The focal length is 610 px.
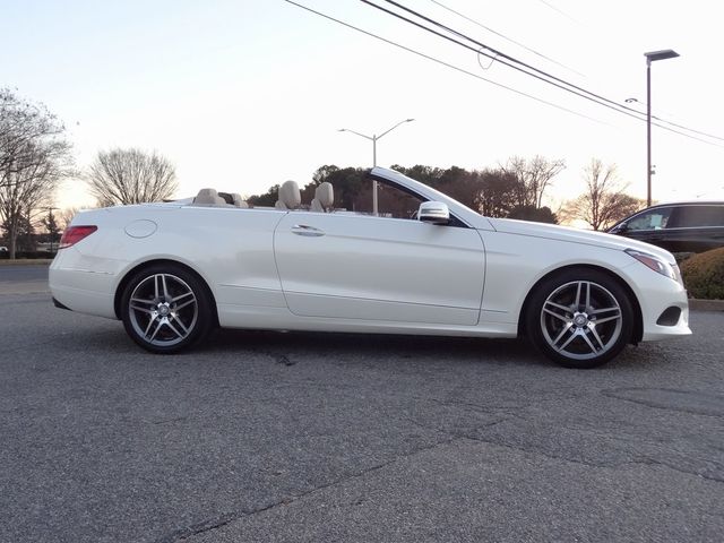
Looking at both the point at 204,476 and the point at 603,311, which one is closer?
the point at 204,476

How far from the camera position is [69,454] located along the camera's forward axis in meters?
2.76

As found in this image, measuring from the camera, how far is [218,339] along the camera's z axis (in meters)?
5.51

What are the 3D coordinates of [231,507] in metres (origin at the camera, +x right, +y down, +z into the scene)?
(-0.49, 0.88, 2.27)

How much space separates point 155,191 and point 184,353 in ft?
189

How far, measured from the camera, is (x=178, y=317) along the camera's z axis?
4.86 metres

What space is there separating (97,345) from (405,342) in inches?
106

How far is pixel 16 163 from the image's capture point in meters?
36.9

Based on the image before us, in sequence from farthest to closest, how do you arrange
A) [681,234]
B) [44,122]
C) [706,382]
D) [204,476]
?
[44,122], [681,234], [706,382], [204,476]

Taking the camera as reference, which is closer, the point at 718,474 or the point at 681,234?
the point at 718,474

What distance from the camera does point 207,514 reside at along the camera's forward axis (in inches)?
87.2

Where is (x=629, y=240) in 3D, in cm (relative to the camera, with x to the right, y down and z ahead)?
(215, -25, 488)

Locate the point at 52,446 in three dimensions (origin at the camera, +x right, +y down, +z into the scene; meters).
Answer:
(-1.45, 0.82, 2.85)

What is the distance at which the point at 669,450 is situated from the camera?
2.86 m

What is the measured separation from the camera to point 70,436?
2982 millimetres

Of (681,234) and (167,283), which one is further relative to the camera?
(681,234)

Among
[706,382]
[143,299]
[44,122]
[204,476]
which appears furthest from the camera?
[44,122]

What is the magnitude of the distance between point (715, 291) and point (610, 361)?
16.8ft

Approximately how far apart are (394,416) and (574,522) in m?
1.27

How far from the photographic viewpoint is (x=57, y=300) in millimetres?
5148

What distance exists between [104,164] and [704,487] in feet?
199

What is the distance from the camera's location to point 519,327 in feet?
15.2

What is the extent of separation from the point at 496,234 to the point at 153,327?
110 inches
